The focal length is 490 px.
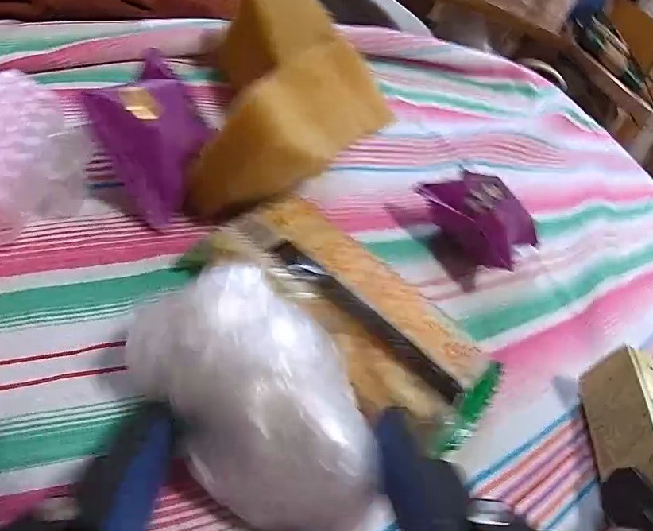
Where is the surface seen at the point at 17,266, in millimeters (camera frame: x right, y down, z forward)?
(-97, -1, 132)

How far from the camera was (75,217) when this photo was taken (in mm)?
155

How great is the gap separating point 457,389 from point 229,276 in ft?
0.250

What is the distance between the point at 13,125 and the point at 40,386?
0.086 m

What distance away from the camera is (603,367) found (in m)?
0.180

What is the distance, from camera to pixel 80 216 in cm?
15.7

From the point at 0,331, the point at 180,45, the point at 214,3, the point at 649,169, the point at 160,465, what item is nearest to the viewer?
the point at 160,465

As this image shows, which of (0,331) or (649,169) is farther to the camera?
(649,169)

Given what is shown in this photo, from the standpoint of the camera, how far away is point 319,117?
158 mm

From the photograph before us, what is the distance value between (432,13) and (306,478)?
0.813 meters

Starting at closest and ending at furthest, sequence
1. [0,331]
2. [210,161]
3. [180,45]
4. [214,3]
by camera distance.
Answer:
[0,331], [210,161], [180,45], [214,3]

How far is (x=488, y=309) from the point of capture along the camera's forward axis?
0.206 m

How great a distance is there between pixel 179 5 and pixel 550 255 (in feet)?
1.224

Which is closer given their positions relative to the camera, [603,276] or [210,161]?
[210,161]

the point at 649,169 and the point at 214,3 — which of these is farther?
the point at 649,169

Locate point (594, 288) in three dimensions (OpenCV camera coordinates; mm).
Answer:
(158, 11, 255)

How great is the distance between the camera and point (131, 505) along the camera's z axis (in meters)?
0.076

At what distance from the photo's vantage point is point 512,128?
0.363 m

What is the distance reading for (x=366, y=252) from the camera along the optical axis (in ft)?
0.562

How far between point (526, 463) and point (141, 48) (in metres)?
0.271

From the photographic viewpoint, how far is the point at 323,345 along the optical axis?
11.8cm

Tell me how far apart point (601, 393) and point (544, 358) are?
0.104 feet

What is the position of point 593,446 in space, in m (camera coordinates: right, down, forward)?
(0.114, 0.072, 0.172)
